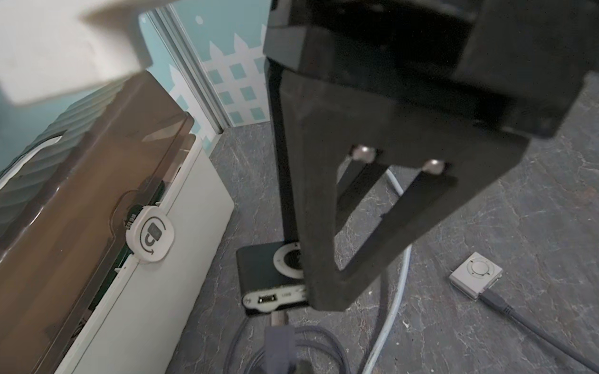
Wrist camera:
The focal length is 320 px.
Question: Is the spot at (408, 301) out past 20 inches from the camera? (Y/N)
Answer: N

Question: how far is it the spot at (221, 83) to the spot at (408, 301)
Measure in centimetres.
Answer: 56.6

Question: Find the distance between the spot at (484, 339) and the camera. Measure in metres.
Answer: 0.290

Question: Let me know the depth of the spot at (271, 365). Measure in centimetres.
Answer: 9.1

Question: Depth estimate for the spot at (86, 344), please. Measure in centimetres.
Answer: 25.8

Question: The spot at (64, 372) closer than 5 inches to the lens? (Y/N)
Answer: N

